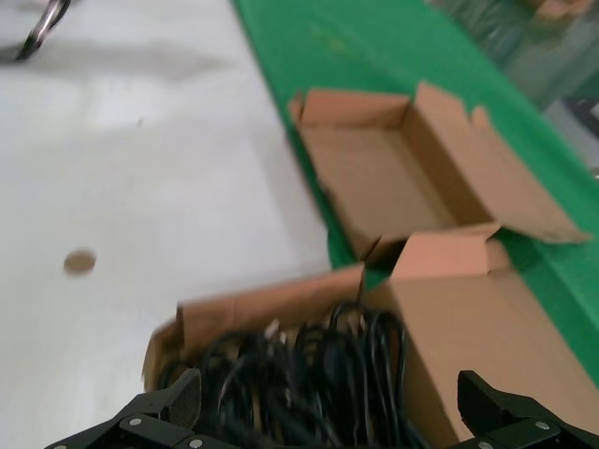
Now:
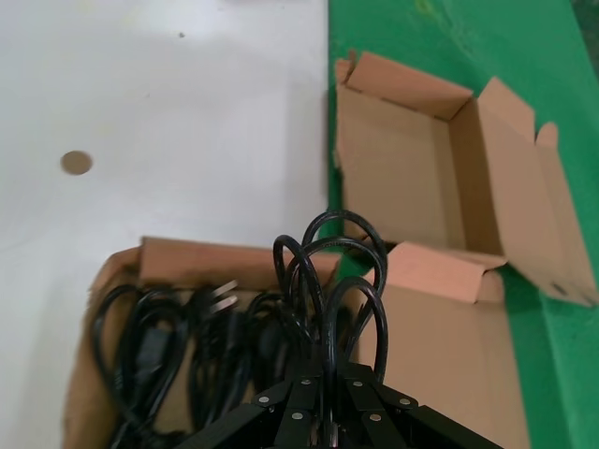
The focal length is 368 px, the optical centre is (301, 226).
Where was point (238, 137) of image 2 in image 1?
[224, 194]
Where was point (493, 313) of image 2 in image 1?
[507, 277]
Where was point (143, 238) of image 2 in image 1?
[179, 304]
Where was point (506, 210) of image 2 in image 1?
[479, 183]
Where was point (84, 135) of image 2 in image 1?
[79, 233]
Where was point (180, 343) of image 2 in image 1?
[245, 401]
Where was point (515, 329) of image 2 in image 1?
[531, 284]
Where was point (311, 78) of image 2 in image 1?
[268, 126]
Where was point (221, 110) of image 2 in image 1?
[200, 175]
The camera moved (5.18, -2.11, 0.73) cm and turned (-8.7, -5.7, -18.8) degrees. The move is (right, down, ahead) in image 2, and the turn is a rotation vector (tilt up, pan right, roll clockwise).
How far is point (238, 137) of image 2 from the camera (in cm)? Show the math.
Match in image 1: (224, 194)
Lens distortion: small
Corrected for the turn = (224, 194) rotated by (8.7, 5.7, 18.8) degrees = (283, 121)
Parallax in x = 283 - 238 = 45 px
Pixels from centre = 283 - 301 = -18 px
Depth = (focal length · move right - pixels from centre · move ahead) / parallax = (368 · 5.18 - (-18) · 0.73) / 45 = (1906.24 - (-13.14)) / 45 = 1919.38 / 45 = 42.7 cm
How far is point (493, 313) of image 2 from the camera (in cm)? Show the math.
Match in image 1: (507, 277)
Lens distortion: small
Corrected for the turn = (507, 277) rotated by (8.7, 5.7, 18.8) degrees = (532, 295)
Parallax in x = 532 - 493 = 39 px
Pixels from centre = 532 - 301 = 231 px
Depth = (focal length · move right - pixels from centre · move ahead) / parallax = (368 · 5.18 - 231 · 0.73) / 39 = (1906.24 - 168.63) / 39 = 1737.61 / 39 = 44.6 cm
